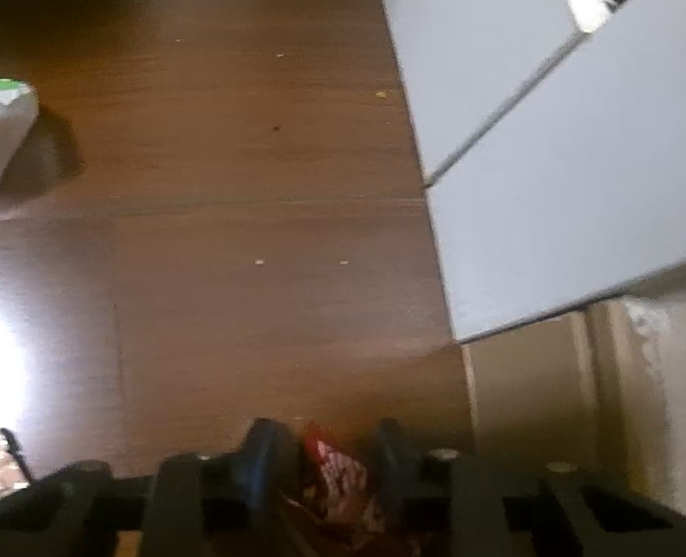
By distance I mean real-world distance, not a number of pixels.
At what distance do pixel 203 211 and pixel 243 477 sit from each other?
0.131 m

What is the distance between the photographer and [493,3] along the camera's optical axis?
0.540 feet

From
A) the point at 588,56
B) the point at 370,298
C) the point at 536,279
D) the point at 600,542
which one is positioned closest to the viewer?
the point at 600,542

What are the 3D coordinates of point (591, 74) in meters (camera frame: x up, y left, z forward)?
(0.057, -0.068, 0.130)

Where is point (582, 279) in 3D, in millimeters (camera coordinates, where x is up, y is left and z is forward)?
(0, -68, 144)

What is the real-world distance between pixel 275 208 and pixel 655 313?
14.4 cm

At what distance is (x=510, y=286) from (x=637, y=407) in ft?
0.199

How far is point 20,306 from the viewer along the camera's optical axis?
173 millimetres

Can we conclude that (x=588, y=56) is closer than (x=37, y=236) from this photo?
Yes

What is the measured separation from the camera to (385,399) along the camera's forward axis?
0.204 m

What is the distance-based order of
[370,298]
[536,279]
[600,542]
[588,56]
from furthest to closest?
[370,298]
[536,279]
[588,56]
[600,542]

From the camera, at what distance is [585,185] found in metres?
0.139

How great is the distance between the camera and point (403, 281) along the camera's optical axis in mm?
219

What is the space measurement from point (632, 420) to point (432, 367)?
0.300ft

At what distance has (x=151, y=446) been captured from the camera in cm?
17.7

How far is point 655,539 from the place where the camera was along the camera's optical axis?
60mm

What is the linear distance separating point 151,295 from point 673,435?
0.591 ft

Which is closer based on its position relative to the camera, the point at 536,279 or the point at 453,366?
the point at 536,279

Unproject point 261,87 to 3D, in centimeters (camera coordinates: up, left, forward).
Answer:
(8.4, 3.5, 22.6)

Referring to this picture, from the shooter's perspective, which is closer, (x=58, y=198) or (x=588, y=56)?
(x=588, y=56)

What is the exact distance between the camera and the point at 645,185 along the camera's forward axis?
11.9 centimetres

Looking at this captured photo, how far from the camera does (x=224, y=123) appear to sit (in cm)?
21.7
